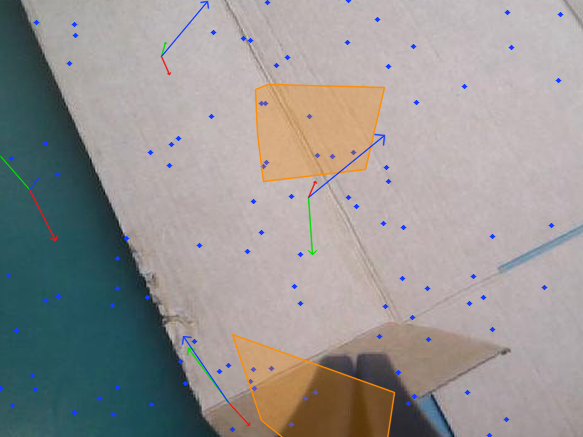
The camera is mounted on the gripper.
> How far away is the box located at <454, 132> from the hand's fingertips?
approx. 22.4 cm
